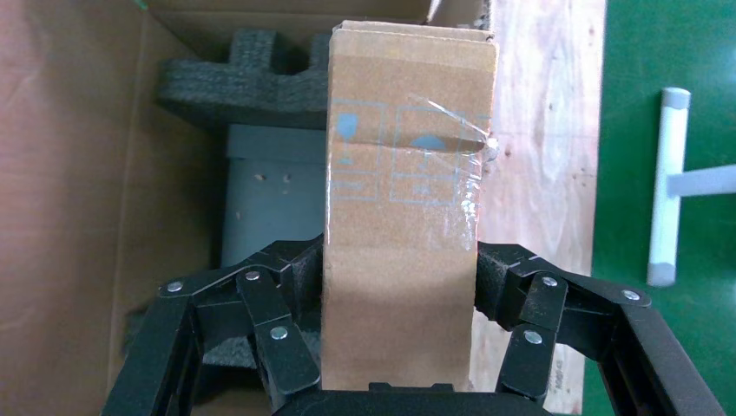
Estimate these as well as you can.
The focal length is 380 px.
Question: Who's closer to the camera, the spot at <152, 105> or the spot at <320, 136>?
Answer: spot at <152, 105>

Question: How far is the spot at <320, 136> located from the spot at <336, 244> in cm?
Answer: 36.0

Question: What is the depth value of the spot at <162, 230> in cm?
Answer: 41.8

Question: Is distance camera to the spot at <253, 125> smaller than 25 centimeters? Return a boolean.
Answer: False

